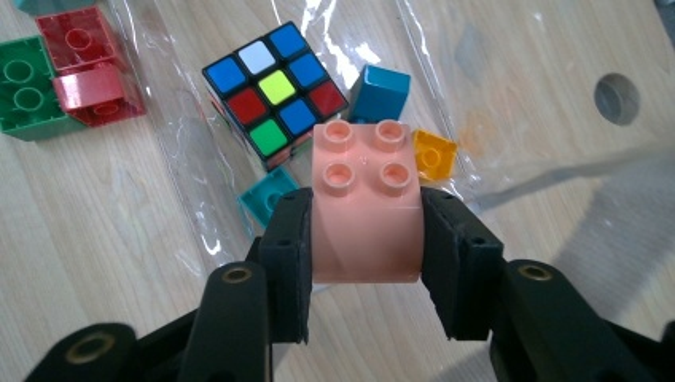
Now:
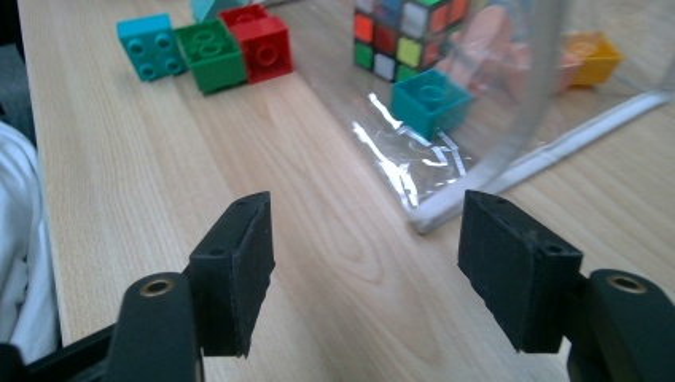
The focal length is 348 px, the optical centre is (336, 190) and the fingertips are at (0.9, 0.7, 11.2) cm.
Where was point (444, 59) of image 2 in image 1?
[293, 161]
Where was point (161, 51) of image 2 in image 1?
out of view
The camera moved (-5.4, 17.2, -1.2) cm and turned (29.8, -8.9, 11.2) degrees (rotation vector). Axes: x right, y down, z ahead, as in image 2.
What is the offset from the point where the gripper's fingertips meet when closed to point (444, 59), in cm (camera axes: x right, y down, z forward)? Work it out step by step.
In image 1: (293, 161)
Lens distortion: small
Corrected for the turn = (293, 161) rotated by (-29.8, 8.9, -11.2) degrees = (361, 356)
Shift in y = 356 - 59 = 297 px
Pixels from centre = 356 - 190 = 166 px
Depth = (focal length × move down - pixels from centre × move ahead) / shift = (348 × 17.2 - 166 × (-1.2)) / 297 = (5985.6 - (-199.2)) / 297 = 6184.8 / 297 = 20.8 cm
Right of the camera = (x - centre x) × depth / focal length = (444 - 336) × 20.8 / 348 = 6.5 cm
Down from the camera = (y - centre y) × depth / focal length = (59 - 190) × 20.8 / 348 = -7.8 cm
Offset = (right, down, depth) - fingertips = (6.5, -7.8, 20.8) - (0.9, 0.7, 11.2) = (5.6, -8.5, 9.6) cm
Between the fingers? no
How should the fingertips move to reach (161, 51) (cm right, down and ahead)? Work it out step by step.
In image 1: out of view, so can't triangulate
Depth by eye ≈ 21.9 cm
Right of the camera ≈ -11.2 cm
Down from the camera ≈ -8.9 cm
Offset = (right, down, depth) - fingertips = (-11.2, -8.9, 21.9) - (0.9, 0.7, 11.2) = (-12.1, -9.6, 10.7) cm
Between the fingers? no
